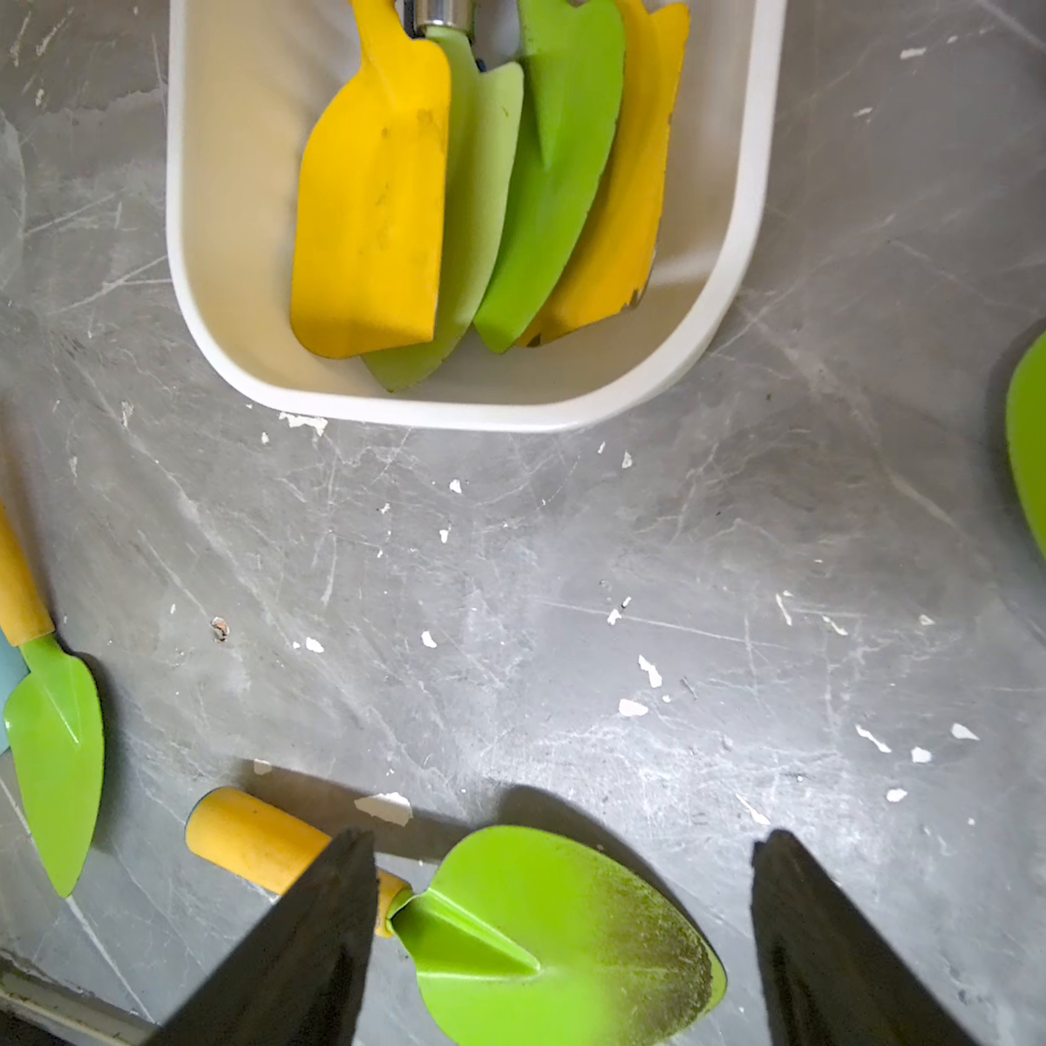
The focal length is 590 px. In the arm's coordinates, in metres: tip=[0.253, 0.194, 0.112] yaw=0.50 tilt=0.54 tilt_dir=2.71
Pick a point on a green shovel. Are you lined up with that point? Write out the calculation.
Green shovel: pixel (560, 934)
Spot straight below the gripper: (656, 676)
Gap right in the picture ≈ -0.028 m
Gap up in the picture ≈ -0.078 m
Picture right, in the arm's axes = (cos(yaw), sin(yaw)) = (cos(0.50), sin(0.50)) = (0.878, 0.479)
Picture up, in the arm's axes = (-sin(yaw), cos(yaw)) = (-0.479, 0.878)
Move = gap right × picture right + gap up × picture up = -0.028 × (0.878, 0.479) + (-0.078) × (-0.479, 0.878) = (0.013, -0.082) m
Target = tip + move = (0.253, 0.194) + (0.013, -0.082) = (0.266, 0.112) m
Distance to move = √(0.013² + (-0.082)²) = 0.083 m
Lined up (within 0.02 m)? 0.083 ≥ 0.02, so no
